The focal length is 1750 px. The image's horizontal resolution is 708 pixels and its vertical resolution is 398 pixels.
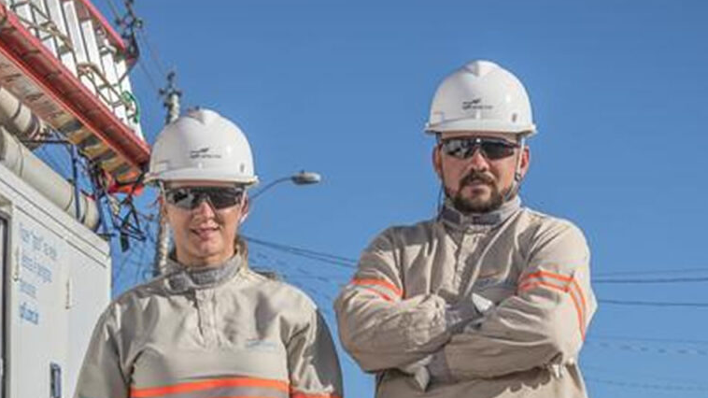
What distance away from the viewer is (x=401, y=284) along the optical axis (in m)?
5.67

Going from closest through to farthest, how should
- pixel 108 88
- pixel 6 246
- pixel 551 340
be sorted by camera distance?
1. pixel 551 340
2. pixel 6 246
3. pixel 108 88

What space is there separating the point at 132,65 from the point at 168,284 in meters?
7.12

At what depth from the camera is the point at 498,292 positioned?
556cm

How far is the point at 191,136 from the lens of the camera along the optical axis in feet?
19.3

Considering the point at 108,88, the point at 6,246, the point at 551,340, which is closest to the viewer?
the point at 551,340

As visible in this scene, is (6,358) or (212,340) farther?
(6,358)

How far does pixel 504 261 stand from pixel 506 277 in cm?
6

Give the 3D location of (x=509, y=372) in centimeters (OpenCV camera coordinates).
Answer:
(48, 53, 537)

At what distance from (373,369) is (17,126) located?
4838 millimetres

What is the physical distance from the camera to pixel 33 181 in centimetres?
905

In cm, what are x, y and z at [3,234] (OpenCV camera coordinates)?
(-162, 16, 808)

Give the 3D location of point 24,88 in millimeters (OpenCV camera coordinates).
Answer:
(-1784, -600, 9500)

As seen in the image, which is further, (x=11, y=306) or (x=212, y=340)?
(x=11, y=306)

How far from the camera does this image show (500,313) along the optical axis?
211 inches

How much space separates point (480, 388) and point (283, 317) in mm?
707

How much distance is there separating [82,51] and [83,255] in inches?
82.9

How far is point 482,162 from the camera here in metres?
5.62

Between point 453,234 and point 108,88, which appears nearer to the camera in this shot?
point 453,234

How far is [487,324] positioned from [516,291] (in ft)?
0.85

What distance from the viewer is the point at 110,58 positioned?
1210 centimetres

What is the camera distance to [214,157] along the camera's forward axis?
19.1 ft

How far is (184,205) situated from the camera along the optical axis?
18.9ft
